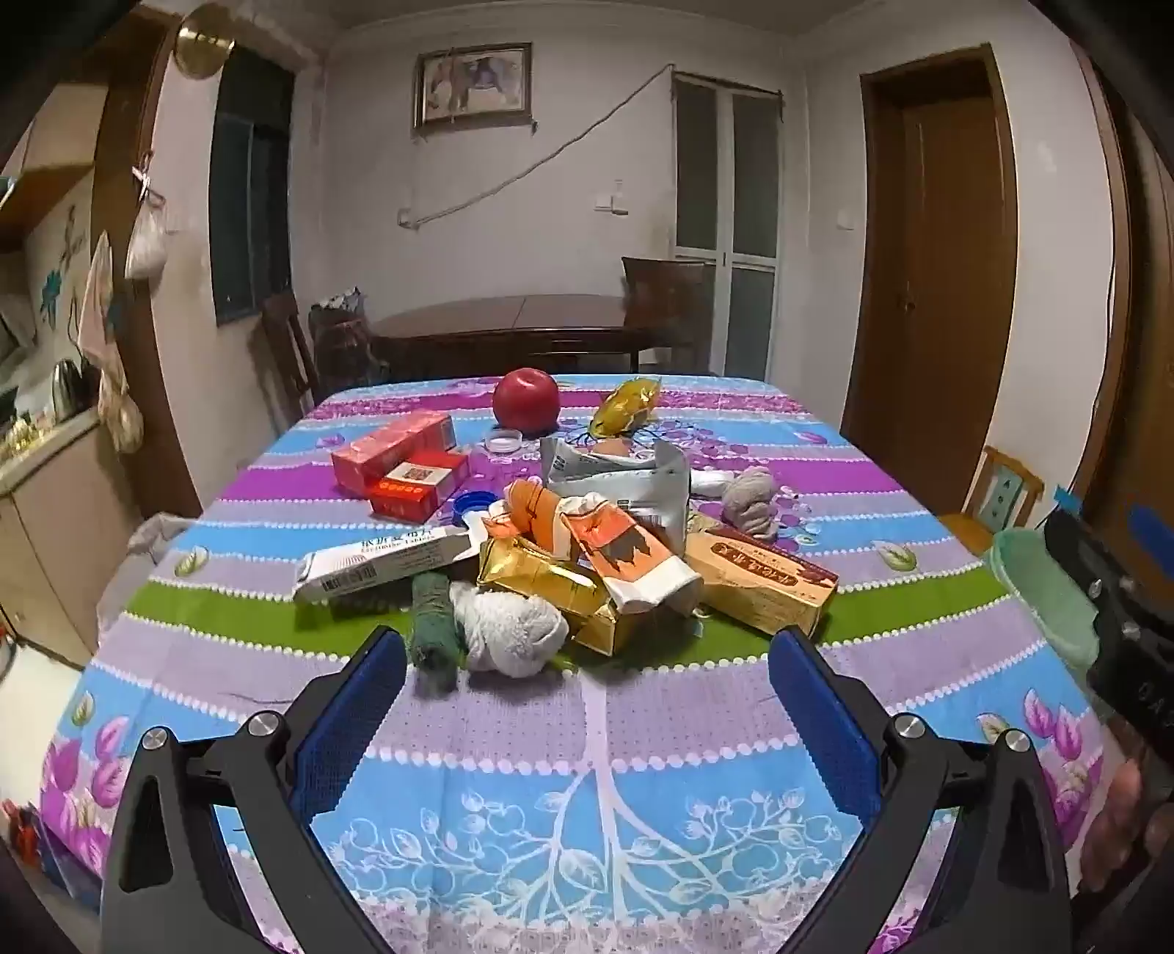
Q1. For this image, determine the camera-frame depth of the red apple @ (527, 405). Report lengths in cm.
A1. Close to 48 cm.

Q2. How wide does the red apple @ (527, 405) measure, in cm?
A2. Looks like 7 cm.

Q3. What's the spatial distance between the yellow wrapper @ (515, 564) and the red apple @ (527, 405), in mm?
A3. Close to 265 mm.

